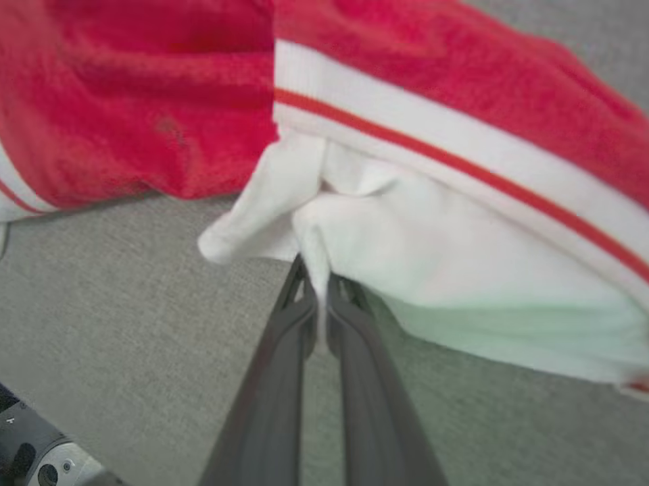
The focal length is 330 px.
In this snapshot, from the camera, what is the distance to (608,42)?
118mm

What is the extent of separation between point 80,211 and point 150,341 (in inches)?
2.58

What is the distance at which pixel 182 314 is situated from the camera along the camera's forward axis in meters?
0.131

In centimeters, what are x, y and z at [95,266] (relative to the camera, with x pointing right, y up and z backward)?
(-9.6, -1.0, -13.5)

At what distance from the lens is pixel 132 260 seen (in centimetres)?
13.3

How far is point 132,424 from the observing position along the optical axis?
0.424 ft

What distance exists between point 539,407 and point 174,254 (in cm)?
14.7

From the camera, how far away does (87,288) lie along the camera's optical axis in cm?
13.5

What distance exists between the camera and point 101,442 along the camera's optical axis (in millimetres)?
130

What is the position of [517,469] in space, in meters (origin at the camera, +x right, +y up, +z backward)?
(0.067, -0.079, -0.114)

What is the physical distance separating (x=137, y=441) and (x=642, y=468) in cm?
18.6

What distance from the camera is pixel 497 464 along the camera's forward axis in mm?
115

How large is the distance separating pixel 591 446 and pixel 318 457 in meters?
0.095

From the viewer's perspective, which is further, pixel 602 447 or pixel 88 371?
pixel 88 371

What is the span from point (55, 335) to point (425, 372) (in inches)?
6.01

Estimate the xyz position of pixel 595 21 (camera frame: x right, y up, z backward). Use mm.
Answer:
(101, 83, -118)

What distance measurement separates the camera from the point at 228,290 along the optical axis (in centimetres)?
12.8

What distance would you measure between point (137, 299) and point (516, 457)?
15.5cm

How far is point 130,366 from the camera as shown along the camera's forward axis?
13.2 centimetres
